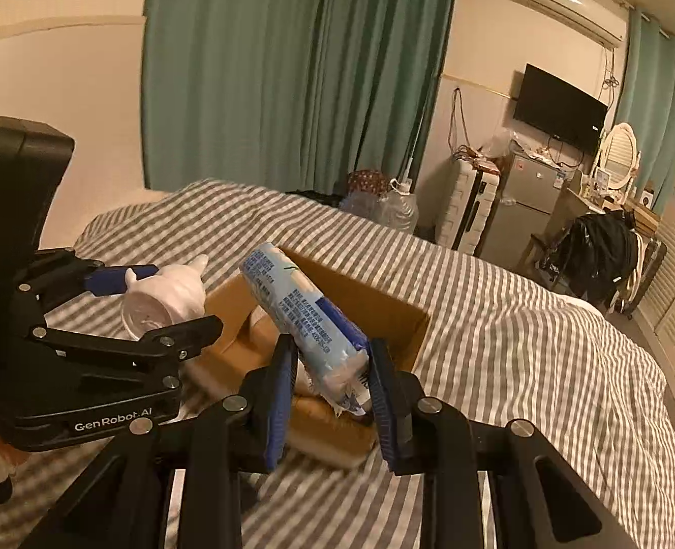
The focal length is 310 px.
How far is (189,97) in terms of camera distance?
96.1 cm

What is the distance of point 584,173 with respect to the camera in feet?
5.624

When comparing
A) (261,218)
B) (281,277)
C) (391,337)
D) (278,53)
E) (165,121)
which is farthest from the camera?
(278,53)

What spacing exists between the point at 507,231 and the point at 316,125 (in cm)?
157.1

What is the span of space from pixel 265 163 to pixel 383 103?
3.437 ft

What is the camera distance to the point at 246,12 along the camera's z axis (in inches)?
39.50

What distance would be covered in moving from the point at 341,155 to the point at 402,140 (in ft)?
1.666

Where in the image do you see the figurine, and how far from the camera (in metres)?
(164, 301), 0.157 metres

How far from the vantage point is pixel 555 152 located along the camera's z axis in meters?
1.763

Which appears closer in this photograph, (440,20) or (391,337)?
(391,337)

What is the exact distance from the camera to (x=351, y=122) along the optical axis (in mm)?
2223

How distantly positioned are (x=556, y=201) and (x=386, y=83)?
146.1cm

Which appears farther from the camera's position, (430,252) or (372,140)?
(372,140)

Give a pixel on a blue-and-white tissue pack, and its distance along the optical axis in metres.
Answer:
(304,316), 0.116 metres

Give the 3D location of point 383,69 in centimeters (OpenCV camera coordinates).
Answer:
(34.3, -148.3, 191.9)

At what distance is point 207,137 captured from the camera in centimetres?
116.0

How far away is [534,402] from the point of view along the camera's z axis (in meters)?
0.335

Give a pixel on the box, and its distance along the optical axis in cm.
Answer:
(411, 329), 38.9 cm

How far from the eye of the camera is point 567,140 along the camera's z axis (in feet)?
5.473

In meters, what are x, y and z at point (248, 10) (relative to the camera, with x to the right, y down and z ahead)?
(-0.401, -1.194, 1.008)
